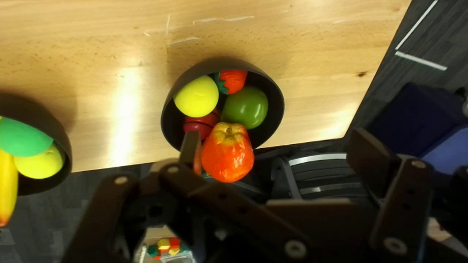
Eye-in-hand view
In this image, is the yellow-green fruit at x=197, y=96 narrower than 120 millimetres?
yes

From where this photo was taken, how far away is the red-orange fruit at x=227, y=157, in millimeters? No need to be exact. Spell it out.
three hundred fifty-one millimetres

